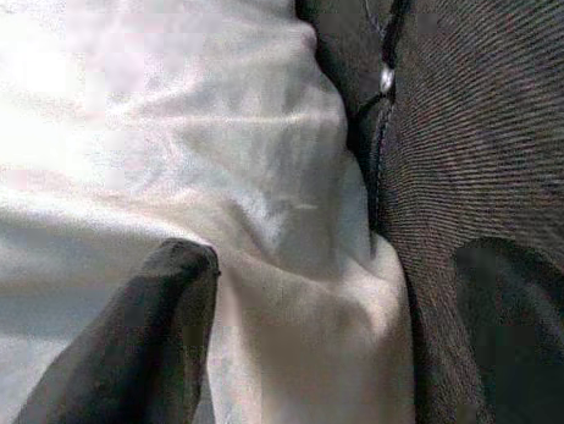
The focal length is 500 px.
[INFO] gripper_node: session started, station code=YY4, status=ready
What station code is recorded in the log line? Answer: The recorded station code is YY4.
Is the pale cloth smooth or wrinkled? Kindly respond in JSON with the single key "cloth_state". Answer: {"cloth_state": "wrinkled"}
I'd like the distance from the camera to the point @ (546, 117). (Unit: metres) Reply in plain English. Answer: Roughly 0.104 m.
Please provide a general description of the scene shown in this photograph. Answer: The photograph is a close view of a pale cloth on the left beside a dark fabric surface on the right. Two dark gripper fingers extend into the view from the lower edge, one over each material. Strong light falls on the upper left of the cloth.
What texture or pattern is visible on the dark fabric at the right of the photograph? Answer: Fine, ribbed parallel lines
